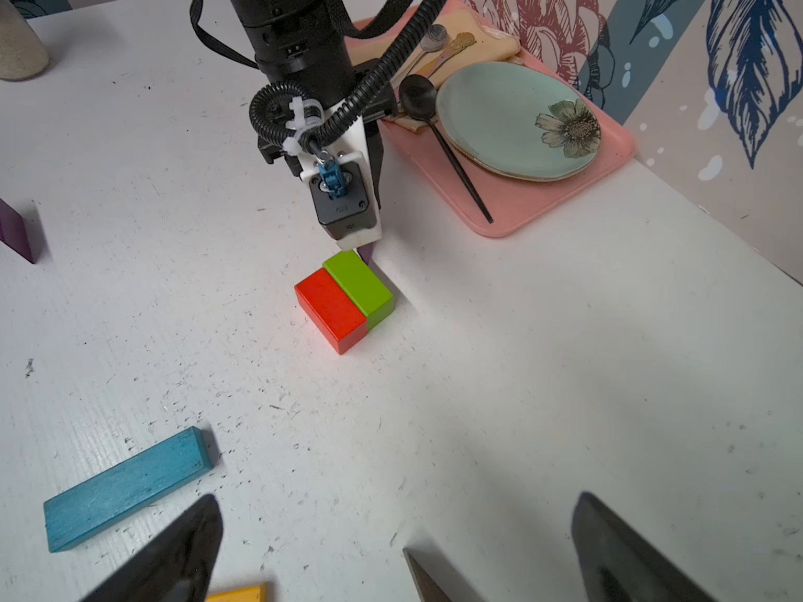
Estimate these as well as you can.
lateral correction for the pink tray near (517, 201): right
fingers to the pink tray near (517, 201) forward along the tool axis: 33.2 centimetres
